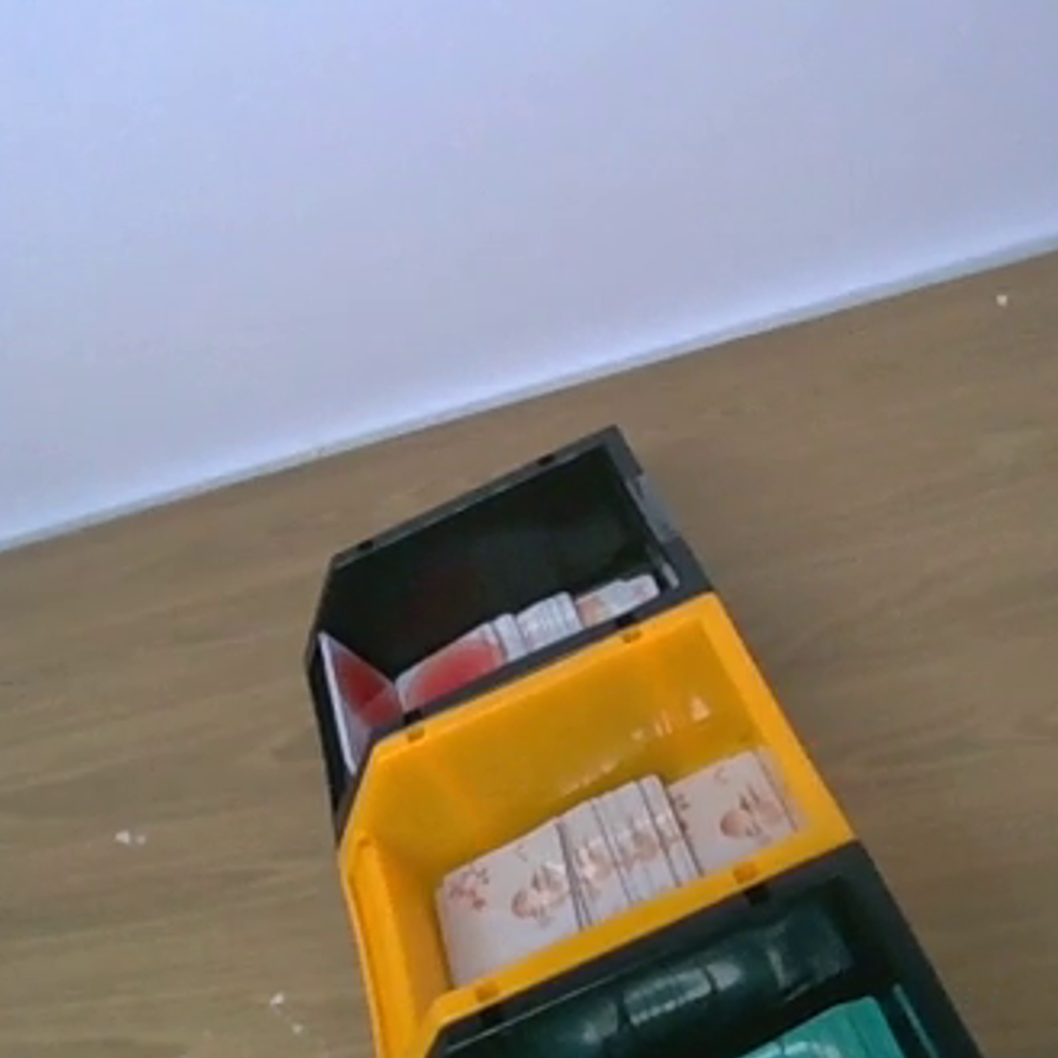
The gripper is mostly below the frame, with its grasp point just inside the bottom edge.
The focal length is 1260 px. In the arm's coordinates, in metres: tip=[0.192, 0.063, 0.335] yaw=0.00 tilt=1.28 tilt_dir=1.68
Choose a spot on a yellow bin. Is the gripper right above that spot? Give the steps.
Yellow bin: pixel (529, 725)
Spot straight below the gripper: below the image
Offset right in the image ≈ -0.099 m
Offset up in the image ≈ 0.262 m
Image right, in the arm's axes = (cos(yaw), sin(yaw)) = (cos(0.00), sin(0.00)) = (1.000, 0.000)
Image up, in the arm's axes = (-sin(yaw), cos(yaw)) = (0.000, 1.000)
Move = offset right × image right + offset up × image up = -0.099 × (1.000, 0.000) + 0.262 × (0.000, 1.000) = (-0.099, 0.262) m
New position = tip + move = (0.192, 0.063) + (-0.099, 0.262) = (0.093, 0.325) m
Distance to move = √((-0.099)² + 0.262²) = 0.280 m
Lined up (within 0.02 m)? 0.280 ≥ 0.02, so no
